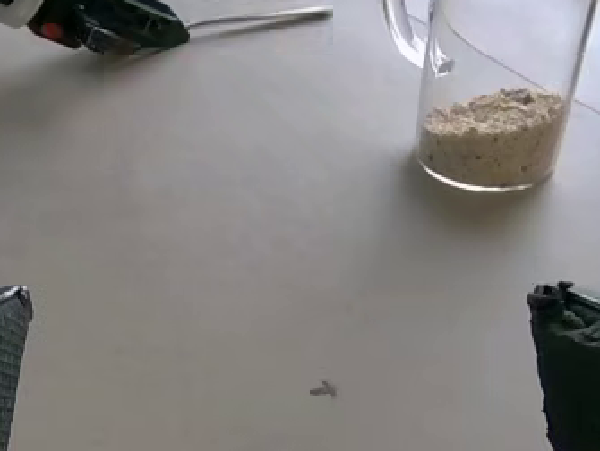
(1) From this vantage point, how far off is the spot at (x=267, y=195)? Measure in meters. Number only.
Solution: 0.314
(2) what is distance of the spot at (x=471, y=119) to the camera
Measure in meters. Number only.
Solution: 0.299
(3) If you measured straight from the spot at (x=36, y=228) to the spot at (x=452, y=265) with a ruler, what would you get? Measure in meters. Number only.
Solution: 0.171
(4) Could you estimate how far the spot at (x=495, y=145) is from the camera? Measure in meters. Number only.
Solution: 0.299
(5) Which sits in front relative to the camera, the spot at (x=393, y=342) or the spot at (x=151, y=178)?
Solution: spot at (x=393, y=342)
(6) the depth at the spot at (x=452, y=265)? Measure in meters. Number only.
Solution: 0.276
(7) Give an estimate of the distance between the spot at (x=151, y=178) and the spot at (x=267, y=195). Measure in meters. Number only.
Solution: 0.056
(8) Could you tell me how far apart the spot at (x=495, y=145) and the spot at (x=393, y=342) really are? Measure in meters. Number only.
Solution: 0.102
